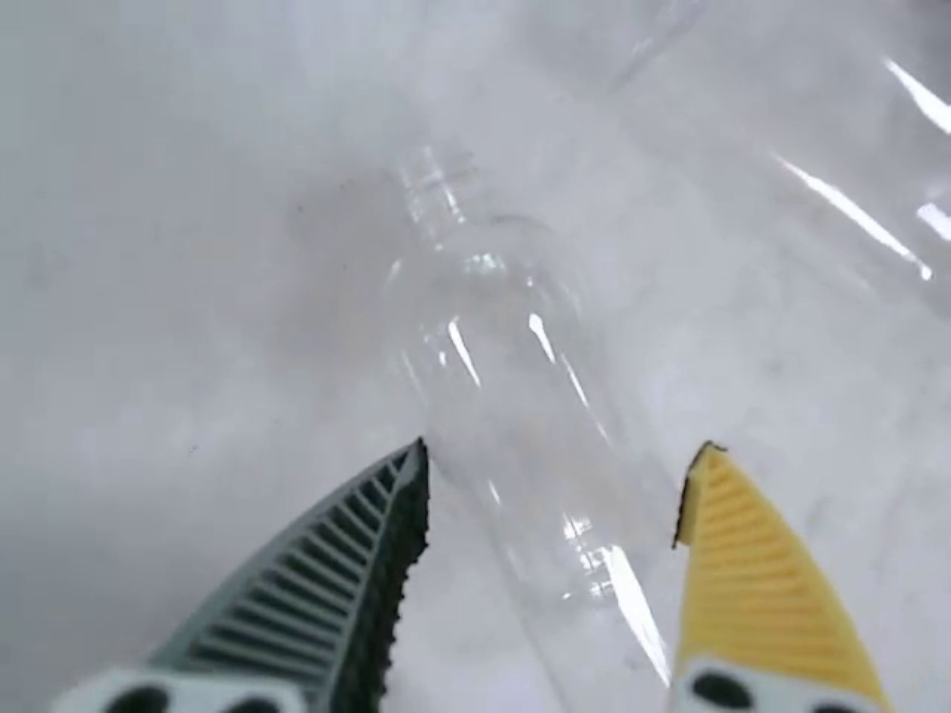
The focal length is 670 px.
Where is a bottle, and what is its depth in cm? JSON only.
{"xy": [491, 334], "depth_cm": 14.5}
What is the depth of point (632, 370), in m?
0.147
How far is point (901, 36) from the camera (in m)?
0.137
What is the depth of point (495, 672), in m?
0.157
